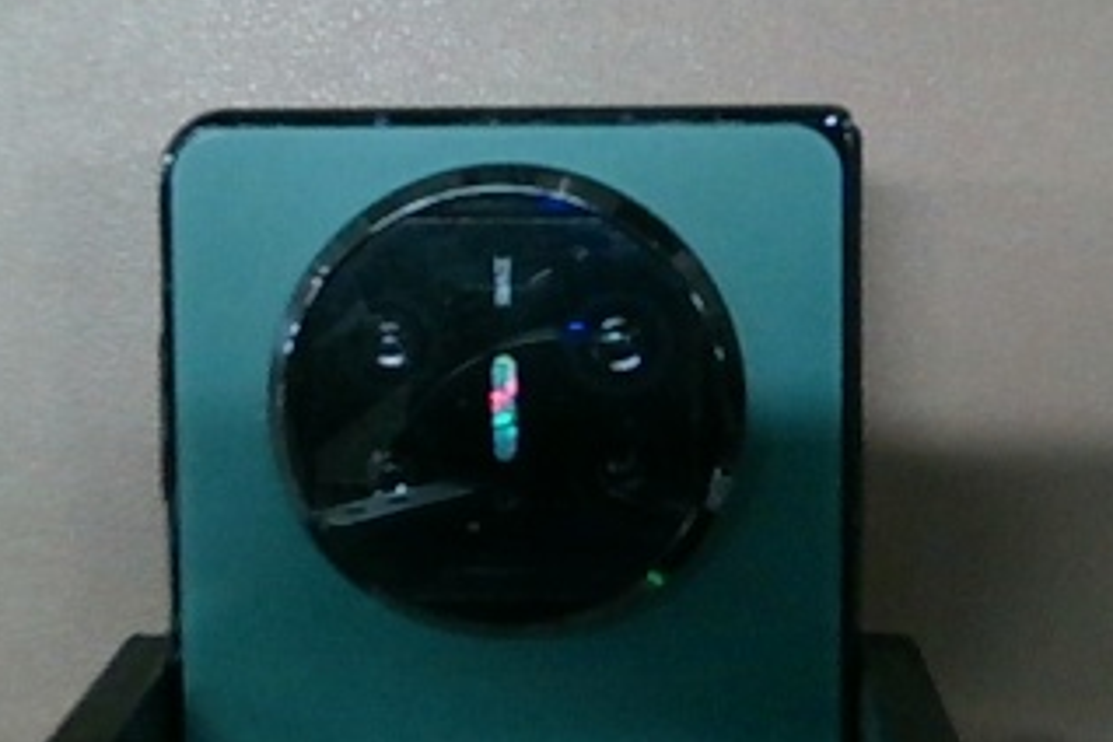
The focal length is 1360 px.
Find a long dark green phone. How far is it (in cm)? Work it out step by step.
Pixel: (509, 372)
Endpoints: (173, 554), (852, 554)
Span in the image = 852 − 173 = 679 px
Real span ≈ 7.1 cm
Distance from the camera = focal length × real span / span in the image = 1360 × 7.1 / 679 = 14.2 cm
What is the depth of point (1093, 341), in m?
0.169
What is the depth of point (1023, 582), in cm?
16.7
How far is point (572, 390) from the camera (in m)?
0.136
